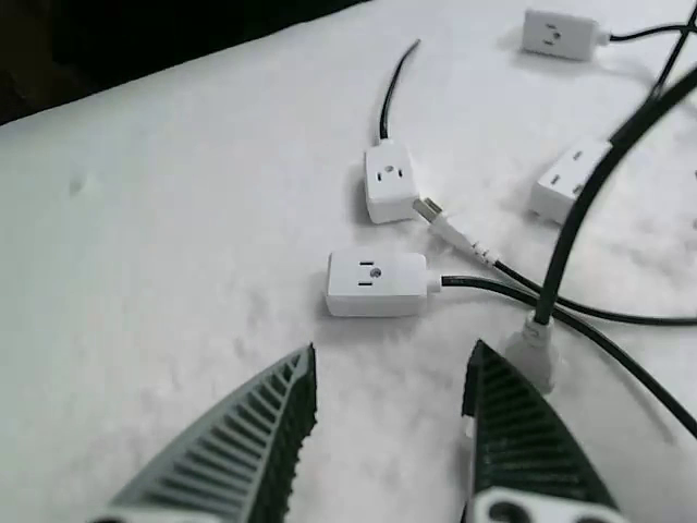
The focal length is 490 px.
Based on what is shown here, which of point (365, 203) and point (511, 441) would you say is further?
point (365, 203)

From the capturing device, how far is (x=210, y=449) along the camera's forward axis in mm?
89

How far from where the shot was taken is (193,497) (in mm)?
80

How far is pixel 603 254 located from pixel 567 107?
0.113m

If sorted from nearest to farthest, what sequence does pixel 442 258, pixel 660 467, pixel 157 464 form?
pixel 157 464, pixel 660 467, pixel 442 258

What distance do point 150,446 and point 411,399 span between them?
127mm

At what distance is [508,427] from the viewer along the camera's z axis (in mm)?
94

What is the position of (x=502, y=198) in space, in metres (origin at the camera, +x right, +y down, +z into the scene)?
(0.087, -0.036, 0.280)

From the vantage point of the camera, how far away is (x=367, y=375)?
0.777 feet

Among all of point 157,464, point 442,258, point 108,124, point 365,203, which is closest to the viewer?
point 157,464

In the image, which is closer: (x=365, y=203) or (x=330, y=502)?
(x=330, y=502)

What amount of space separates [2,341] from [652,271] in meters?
0.359

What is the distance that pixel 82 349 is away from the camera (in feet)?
0.913

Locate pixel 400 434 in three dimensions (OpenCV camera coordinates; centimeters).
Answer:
(2.3, 7.6, 21.9)

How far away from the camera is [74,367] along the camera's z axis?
0.272 m

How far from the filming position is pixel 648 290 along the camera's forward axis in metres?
0.233

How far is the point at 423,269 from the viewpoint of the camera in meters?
0.244

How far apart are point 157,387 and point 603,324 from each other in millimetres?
221

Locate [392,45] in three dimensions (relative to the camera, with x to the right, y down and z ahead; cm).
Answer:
(3.4, -16.9, 38.4)

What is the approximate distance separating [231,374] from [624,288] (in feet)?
0.647

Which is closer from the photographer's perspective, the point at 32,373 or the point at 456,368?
the point at 456,368

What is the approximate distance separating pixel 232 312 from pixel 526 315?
15.4cm

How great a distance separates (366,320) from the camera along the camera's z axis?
0.253 m
